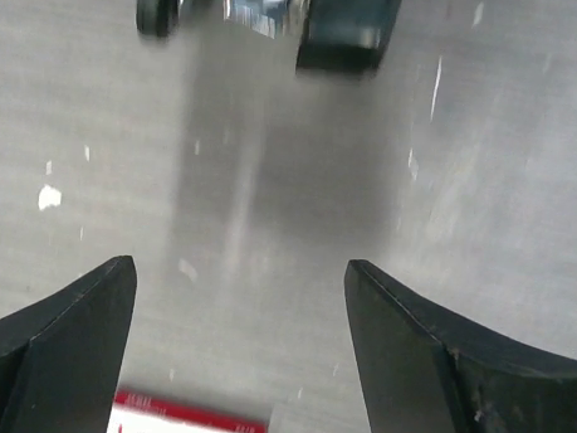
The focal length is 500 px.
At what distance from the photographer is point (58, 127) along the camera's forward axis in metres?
0.184

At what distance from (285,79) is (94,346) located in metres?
0.108

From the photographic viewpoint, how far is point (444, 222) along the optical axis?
0.599 feet

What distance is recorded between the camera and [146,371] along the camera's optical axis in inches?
8.50

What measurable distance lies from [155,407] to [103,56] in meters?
0.150

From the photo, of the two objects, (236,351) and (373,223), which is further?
(236,351)

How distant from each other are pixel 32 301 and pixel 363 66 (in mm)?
171

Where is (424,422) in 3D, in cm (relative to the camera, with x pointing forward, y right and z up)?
(9.0, 2.4, -3.6)

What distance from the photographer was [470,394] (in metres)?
0.072

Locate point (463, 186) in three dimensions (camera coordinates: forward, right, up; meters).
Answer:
(0.178, 0.061, 0.010)

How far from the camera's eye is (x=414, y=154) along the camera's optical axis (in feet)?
0.577

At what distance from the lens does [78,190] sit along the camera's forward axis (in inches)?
7.56

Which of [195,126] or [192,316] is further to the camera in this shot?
[192,316]

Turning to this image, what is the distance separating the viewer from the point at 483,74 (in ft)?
0.545

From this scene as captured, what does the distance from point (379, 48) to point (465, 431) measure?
105 mm

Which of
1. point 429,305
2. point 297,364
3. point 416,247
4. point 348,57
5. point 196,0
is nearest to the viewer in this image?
point 429,305

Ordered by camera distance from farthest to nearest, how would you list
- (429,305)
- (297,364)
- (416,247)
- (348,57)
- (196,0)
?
(297,364)
(416,247)
(196,0)
(348,57)
(429,305)

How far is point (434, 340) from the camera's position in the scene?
87 mm

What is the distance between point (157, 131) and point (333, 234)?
0.077 meters

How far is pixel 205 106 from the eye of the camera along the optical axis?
0.177 m

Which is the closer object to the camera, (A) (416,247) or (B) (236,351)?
(A) (416,247)

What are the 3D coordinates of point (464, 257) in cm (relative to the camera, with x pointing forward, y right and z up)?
(18.6, 6.4, -1.5)

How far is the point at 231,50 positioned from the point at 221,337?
0.115 meters
